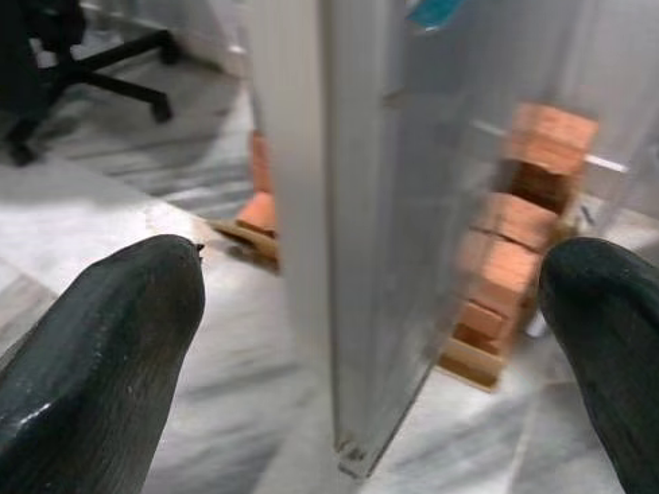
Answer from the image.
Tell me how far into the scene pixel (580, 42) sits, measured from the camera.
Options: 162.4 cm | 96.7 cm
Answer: 96.7 cm
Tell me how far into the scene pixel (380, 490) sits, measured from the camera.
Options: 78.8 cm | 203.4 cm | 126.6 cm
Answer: 78.8 cm
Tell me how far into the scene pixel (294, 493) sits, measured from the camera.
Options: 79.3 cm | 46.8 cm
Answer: 79.3 cm
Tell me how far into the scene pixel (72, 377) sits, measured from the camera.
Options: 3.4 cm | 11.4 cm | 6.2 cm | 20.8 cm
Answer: 6.2 cm
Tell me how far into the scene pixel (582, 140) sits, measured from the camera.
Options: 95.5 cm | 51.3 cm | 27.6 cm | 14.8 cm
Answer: 95.5 cm
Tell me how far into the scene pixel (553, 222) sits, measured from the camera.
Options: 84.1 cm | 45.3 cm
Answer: 84.1 cm
